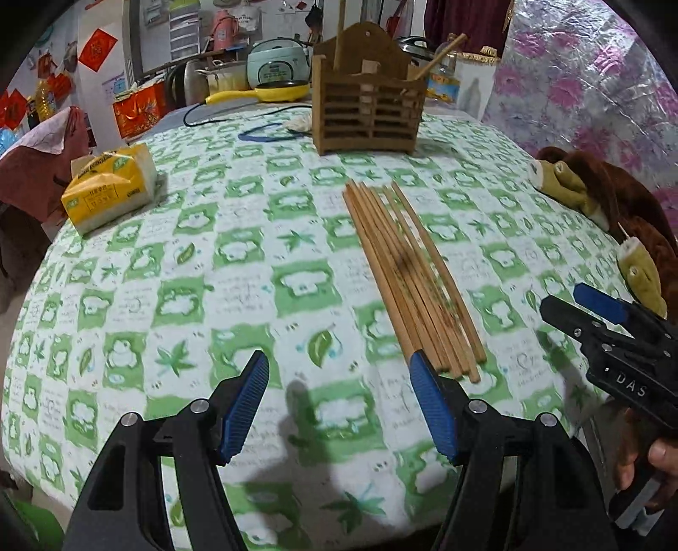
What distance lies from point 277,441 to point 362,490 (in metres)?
0.051

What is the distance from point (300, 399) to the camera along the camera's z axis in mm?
133

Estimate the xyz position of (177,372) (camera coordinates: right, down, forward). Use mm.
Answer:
(-101, 52, 132)

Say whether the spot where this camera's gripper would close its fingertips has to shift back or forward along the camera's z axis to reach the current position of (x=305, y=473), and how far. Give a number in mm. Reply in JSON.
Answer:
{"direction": "back", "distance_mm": 23}

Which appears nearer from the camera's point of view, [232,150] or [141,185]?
[141,185]

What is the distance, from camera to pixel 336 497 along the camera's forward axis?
0.100 meters

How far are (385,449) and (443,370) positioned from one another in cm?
6.0

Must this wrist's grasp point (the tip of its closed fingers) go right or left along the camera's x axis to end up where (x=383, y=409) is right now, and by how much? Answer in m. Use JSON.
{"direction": "right", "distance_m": 0.024}

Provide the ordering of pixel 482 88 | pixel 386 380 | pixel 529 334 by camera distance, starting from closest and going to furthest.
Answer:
pixel 386 380, pixel 529 334, pixel 482 88

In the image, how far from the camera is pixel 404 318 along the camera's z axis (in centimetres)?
16.7

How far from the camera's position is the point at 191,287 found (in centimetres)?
17.3

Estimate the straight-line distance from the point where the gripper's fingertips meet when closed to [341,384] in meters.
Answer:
0.021

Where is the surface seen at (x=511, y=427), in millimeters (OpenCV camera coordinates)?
(57, 46, 64)

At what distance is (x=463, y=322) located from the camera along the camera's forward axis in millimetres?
170

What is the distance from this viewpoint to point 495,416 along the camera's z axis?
0.221ft

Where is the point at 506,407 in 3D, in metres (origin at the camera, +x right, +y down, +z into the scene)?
(0.107, 0.077, 0.131)

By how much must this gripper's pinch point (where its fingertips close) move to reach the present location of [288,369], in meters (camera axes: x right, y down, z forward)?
(-0.030, 0.012, 0.013)

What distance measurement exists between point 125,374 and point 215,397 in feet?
0.360

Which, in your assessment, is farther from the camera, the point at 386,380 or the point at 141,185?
the point at 141,185

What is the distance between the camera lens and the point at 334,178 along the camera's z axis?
0.895ft

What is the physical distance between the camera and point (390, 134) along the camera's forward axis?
0.312 metres

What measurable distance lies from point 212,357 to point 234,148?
0.309m

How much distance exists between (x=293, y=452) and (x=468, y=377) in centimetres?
11.4

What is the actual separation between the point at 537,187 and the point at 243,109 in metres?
0.645

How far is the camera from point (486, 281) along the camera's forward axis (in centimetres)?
19.6

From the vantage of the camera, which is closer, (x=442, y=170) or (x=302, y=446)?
(x=302, y=446)

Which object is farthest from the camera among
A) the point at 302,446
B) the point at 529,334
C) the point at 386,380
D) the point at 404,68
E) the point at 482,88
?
the point at 482,88
